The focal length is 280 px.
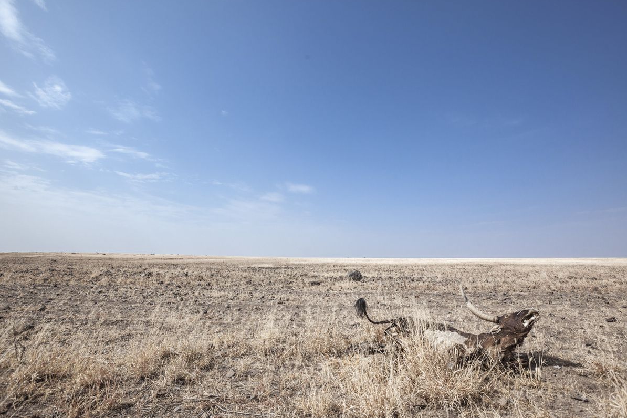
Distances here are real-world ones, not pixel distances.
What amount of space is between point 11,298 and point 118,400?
528 inches

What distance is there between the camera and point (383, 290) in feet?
58.5

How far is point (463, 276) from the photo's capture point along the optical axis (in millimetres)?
25668

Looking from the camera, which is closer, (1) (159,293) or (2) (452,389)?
(2) (452,389)

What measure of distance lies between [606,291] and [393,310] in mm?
14442

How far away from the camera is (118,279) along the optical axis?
2101 cm

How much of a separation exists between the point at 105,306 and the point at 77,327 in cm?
378

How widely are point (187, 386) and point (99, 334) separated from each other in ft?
14.8

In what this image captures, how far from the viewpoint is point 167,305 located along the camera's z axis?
11.9 m

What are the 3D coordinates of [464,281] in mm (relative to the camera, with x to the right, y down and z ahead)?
(11578, 5649, 21946)

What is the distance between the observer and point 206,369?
524cm

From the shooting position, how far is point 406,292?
55.2ft

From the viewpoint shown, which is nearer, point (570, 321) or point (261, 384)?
point (261, 384)

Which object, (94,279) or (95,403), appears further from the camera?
(94,279)

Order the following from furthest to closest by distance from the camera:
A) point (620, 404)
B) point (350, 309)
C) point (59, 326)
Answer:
point (350, 309)
point (59, 326)
point (620, 404)

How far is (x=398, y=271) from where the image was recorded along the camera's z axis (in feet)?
114

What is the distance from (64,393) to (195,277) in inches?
849

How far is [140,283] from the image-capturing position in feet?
62.9

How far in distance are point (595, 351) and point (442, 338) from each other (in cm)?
397

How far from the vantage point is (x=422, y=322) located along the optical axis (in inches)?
216

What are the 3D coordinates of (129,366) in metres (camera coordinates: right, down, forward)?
(-3.21, 2.78, 4.91)

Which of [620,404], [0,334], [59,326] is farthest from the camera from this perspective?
[59,326]

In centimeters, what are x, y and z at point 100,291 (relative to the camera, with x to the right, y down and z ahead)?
(-1124, 442, 1482)
